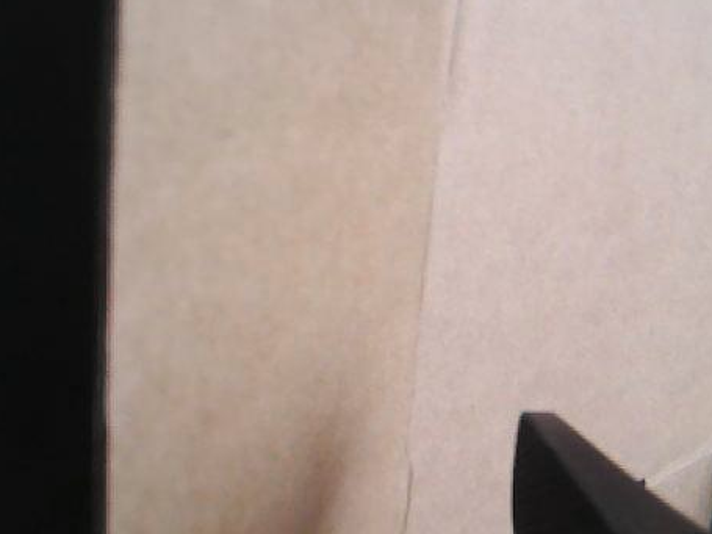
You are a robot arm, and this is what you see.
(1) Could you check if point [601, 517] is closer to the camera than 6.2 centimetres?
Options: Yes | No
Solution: No
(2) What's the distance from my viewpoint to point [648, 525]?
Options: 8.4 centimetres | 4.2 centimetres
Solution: 8.4 centimetres
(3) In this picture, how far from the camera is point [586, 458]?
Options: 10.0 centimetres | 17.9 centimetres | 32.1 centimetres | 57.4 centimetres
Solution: 10.0 centimetres
